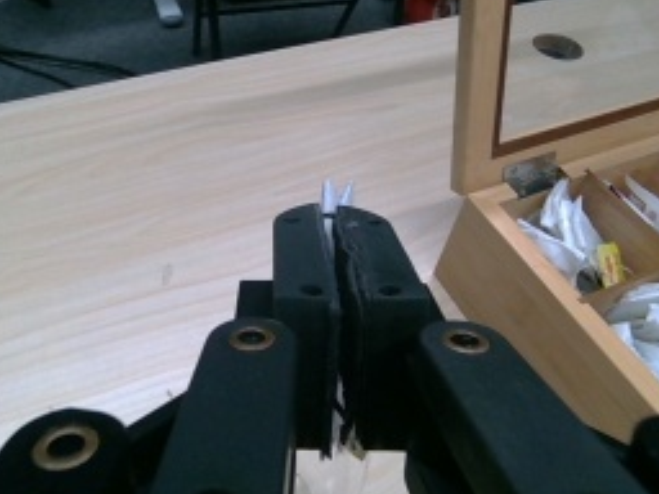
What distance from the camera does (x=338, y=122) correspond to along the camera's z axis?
468mm

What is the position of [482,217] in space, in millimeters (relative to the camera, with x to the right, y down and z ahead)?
(82, -16, 312)

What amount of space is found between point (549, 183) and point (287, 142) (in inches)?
7.91

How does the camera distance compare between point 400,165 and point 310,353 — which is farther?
point 400,165

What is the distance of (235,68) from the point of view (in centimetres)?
50.6

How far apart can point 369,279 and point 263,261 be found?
0.29 meters

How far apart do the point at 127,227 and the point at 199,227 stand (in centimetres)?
5.0

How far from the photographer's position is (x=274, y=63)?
51.6 cm

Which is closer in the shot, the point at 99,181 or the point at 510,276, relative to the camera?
the point at 510,276

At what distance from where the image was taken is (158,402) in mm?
300

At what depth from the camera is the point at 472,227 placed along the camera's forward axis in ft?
1.06

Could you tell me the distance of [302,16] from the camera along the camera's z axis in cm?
173.1

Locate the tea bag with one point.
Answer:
(333, 199)

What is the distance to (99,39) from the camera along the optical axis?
5.377 feet

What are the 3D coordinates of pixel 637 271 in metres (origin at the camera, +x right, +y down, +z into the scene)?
(0.170, 0.013, 0.326)

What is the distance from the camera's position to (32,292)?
334mm

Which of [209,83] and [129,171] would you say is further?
[209,83]

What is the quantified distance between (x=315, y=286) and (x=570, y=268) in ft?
0.81
